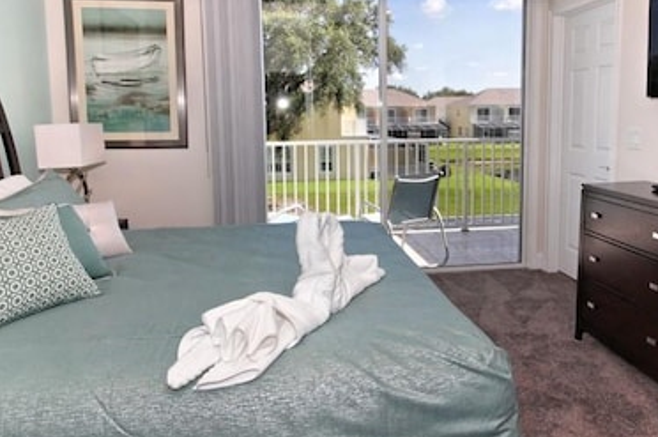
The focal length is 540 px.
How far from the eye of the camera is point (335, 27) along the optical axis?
414cm

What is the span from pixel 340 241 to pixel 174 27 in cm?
255

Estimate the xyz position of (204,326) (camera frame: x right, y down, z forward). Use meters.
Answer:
(-0.34, 0.29, 1.52)

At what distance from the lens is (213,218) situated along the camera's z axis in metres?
4.09

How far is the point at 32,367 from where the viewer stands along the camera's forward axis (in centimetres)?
139

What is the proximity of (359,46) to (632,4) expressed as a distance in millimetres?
1883

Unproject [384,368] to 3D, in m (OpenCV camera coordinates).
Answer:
(0.14, 0.38, 1.42)

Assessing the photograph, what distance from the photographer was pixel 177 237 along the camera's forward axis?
110 inches

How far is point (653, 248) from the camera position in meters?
2.47

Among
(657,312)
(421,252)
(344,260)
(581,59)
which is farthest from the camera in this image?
(421,252)

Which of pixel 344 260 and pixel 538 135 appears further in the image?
pixel 538 135

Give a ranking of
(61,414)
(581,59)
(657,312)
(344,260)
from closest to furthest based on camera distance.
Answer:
(61,414)
(344,260)
(657,312)
(581,59)

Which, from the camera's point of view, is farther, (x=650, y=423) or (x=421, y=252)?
(x=421, y=252)

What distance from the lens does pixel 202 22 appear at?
3.79m

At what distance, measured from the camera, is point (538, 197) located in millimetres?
4316

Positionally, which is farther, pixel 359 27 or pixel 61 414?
pixel 359 27

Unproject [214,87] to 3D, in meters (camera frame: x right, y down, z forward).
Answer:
(-0.82, -0.95, 3.86)

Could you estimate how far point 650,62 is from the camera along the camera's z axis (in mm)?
2962

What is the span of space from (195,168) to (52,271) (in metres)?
2.30

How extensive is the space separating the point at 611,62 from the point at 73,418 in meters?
3.56

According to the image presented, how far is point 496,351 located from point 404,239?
3319mm

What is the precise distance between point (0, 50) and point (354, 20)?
2.40 metres

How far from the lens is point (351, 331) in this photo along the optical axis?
154 centimetres
